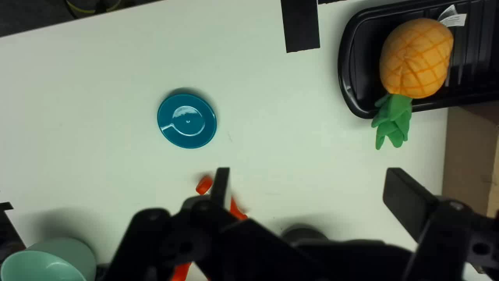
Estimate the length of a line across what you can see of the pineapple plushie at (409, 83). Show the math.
Real size ≈ 17.3 cm
Endpoints: (396, 147), (423, 18)
Size in the image = √((423 - 396)² + (147 - 18)²) = 132 px
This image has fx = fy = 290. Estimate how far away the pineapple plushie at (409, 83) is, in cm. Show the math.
Depth = focal length × real size / size in the image = 290 × 17.3 / 132 = 38.0 cm
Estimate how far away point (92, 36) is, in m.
0.439
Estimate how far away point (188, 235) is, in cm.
11.3
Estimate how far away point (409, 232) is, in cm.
13.5
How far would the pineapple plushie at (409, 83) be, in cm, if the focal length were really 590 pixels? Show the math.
Depth = focal length × real size / size in the image = 590 × 17.3 / 132 = 77.3 cm
